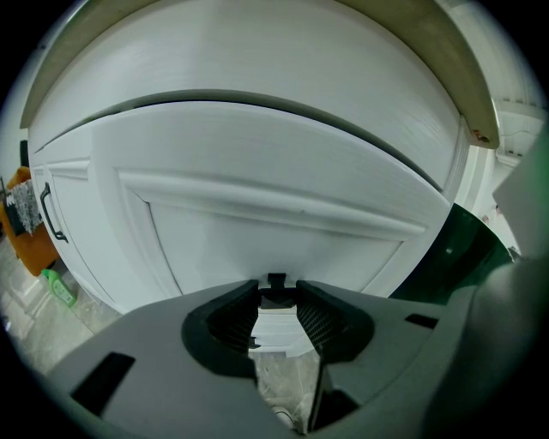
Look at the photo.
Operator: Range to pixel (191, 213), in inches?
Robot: Pixel (191, 213) sits about 2.7in away.
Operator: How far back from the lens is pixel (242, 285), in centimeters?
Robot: Depth: 9.0cm.
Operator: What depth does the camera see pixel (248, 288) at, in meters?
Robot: Somewhere near 0.087m.
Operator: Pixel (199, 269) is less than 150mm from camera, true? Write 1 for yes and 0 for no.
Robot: 1
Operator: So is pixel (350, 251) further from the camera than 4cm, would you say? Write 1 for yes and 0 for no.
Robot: 1
